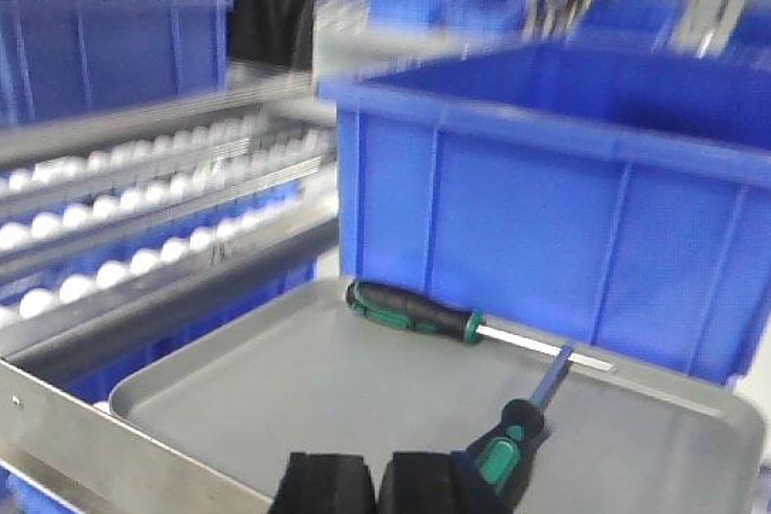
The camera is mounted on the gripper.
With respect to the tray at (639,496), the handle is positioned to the left in the frame.
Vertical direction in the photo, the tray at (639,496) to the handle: up.
